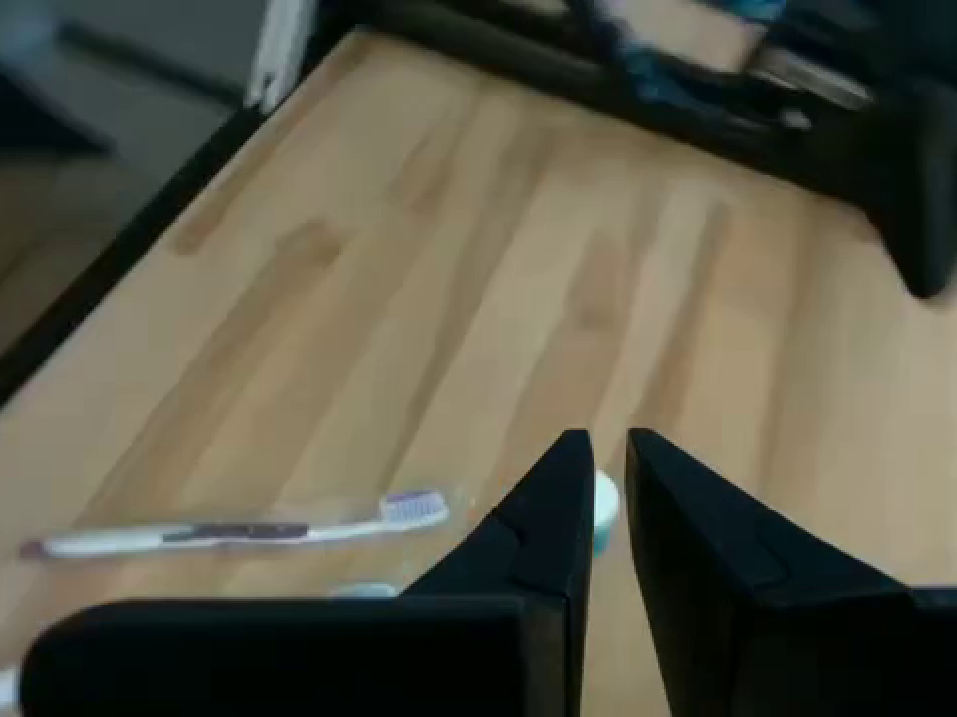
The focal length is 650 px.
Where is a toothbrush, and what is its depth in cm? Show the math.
Location: (413, 510)
Edge pixels: (47, 555), (447, 508)
Span in the image = sqrt((447 - 47)^2 + (555 - 508)^2) = 403 px
True span ≈ 17.4 cm
Depth = focal length * true span / span in the image = 650 * 17.4 / 403 = 28.1 cm
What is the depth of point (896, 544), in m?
0.348
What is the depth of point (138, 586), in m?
0.282
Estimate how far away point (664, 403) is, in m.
0.371
